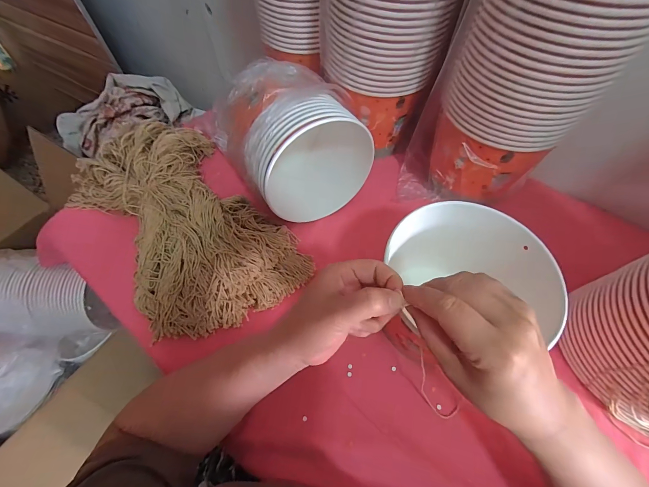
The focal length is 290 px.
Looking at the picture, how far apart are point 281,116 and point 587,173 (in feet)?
2.392

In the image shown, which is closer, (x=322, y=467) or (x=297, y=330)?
(x=297, y=330)

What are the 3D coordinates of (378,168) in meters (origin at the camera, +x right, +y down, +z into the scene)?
(0.098, -0.137, 0.524)

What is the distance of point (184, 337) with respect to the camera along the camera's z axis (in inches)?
14.18

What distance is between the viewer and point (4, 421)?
59.4 cm

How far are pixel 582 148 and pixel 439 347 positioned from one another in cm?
75.0

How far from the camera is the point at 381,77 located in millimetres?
395

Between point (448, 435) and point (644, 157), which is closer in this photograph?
point (448, 435)

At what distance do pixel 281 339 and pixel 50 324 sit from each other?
66.5 centimetres

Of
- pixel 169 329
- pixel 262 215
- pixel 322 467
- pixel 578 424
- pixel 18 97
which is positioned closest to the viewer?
pixel 578 424

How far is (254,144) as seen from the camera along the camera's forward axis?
360mm

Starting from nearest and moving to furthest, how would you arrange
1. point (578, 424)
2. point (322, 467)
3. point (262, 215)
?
point (578, 424) → point (322, 467) → point (262, 215)

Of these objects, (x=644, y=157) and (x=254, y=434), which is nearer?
(x=254, y=434)

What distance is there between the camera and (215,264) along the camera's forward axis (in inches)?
14.53

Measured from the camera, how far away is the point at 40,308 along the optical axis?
56.8 cm

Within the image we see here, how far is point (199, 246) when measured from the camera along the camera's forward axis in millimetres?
377

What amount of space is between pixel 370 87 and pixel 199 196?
28.3 cm

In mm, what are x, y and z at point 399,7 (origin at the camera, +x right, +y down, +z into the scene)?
(85, -268, 328)

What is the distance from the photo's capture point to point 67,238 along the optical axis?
0.451 metres

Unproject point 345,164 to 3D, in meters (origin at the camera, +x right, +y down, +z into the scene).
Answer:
(0.038, -0.143, 0.527)

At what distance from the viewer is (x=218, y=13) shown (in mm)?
793

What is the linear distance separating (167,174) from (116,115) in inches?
28.24

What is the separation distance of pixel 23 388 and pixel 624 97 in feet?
4.502
